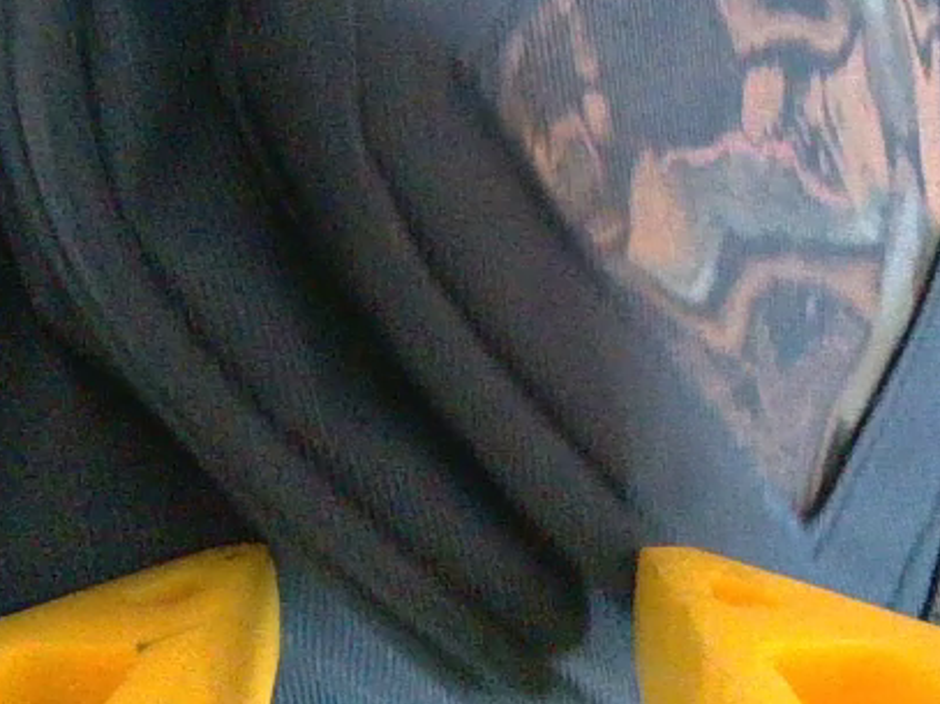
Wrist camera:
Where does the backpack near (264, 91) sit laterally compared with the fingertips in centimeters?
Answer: Left: 1.7 cm.
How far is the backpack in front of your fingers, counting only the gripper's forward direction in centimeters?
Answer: 1.1 cm.
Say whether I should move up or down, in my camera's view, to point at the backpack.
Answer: Up.
